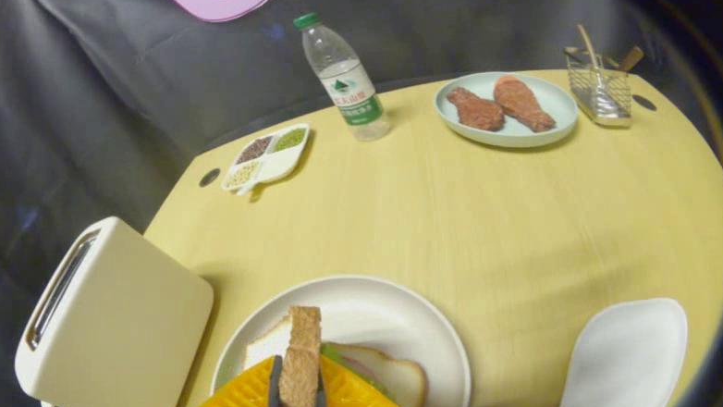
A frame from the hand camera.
The distance from the camera to the toaster at (113,326) is 0.167 metres.
The distance of the blue plate at (503,137) from the toaster at (113,326) is about 0.456 metres.
Going straight from the wooden table at (488,215) to the divided seed dish at (267,158) covers 0.366 metres.
The camera sees the wooden table at (488,215) at a depth of 0.284 metres.
The nearer to the camera, of the white plate at (432,334) and the blue plate at (503,137), is the white plate.
